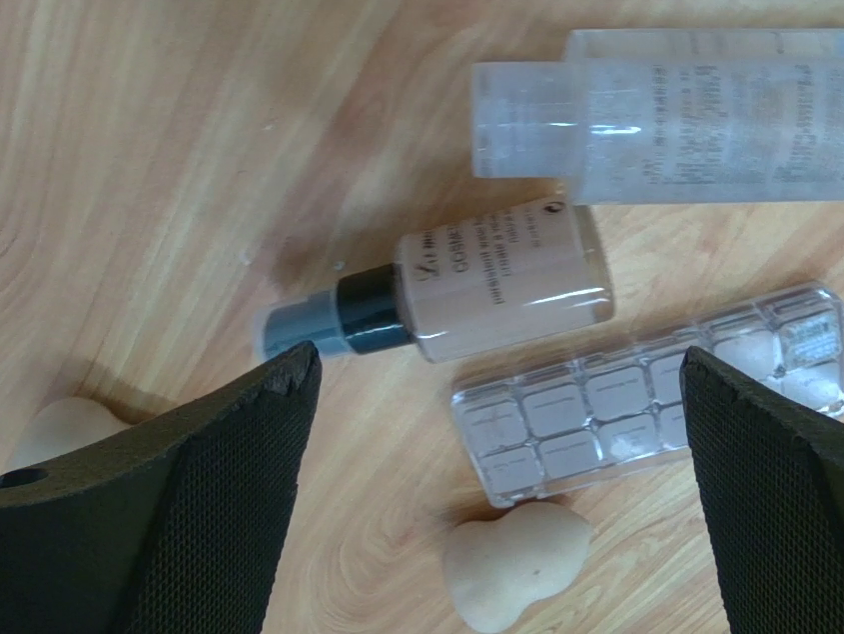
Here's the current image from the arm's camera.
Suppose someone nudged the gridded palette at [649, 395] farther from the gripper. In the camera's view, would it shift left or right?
Right

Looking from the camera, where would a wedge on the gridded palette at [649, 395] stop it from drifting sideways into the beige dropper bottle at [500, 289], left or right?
Left

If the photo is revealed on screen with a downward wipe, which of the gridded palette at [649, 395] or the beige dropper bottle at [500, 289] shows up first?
The beige dropper bottle

